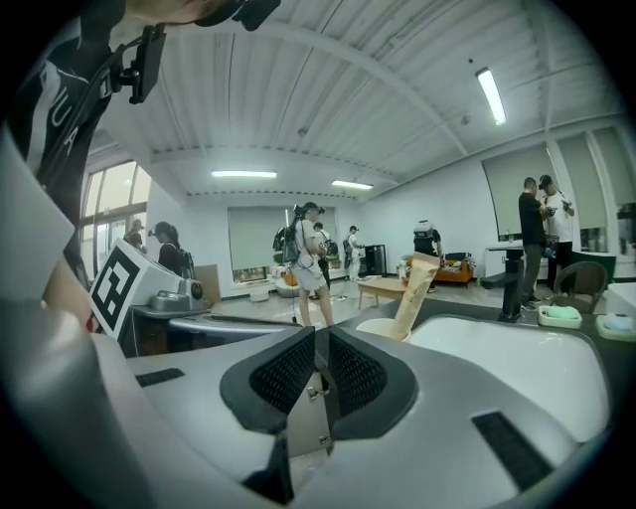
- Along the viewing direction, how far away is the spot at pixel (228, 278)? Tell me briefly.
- The estimated depth of the spot at pixel (228, 278) from the camera is 367.1 cm.
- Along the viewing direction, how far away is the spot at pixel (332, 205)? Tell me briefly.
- The estimated depth of the spot at pixel (332, 205) from the camera is 489.9 cm.
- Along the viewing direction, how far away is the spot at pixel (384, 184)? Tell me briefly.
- The estimated depth of the spot at pixel (384, 184) from the camera is 400.2 cm.
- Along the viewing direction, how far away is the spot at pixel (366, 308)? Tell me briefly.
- The estimated depth of the spot at pixel (366, 308) from the camera is 229.8 cm.
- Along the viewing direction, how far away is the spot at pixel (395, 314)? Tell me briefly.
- The estimated depth of the spot at pixel (395, 314) from the camera is 45.1 cm.
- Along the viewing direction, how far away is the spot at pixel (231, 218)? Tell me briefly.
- The estimated depth of the spot at pixel (231, 218) from the camera is 378.7 cm.
